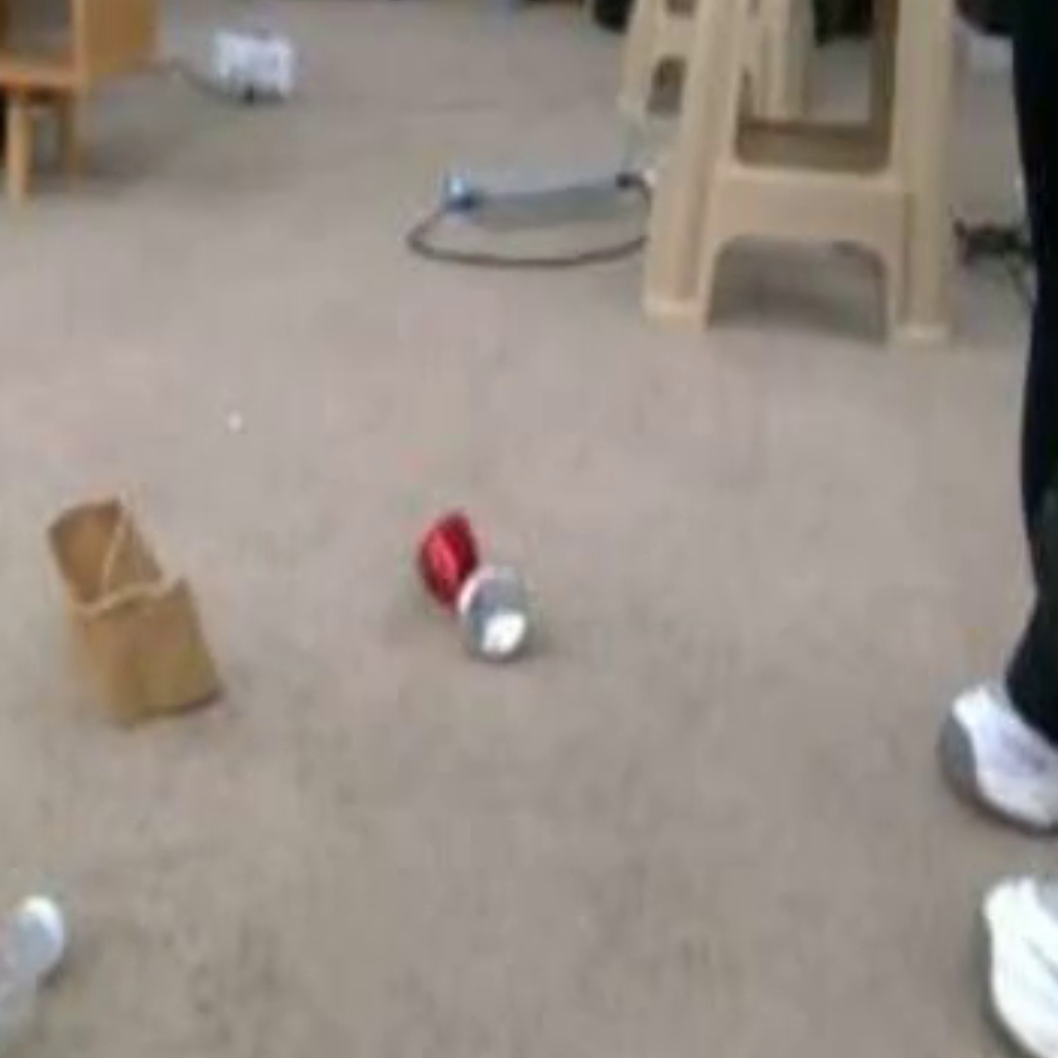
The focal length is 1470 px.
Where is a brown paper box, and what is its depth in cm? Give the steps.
Pixel: (140, 634)
Edges: (93, 501), (164, 715)
Apparent span = sqrt((164 - 93)^2 + (715 - 501)^2) = 225 px
True span ≈ 16.8 cm
Depth = focal length * true span / apparent span = 1470 * 16.8 / 225 = 109.8 cm
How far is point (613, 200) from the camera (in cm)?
239.3
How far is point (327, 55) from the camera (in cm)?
363.3
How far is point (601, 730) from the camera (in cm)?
107.2
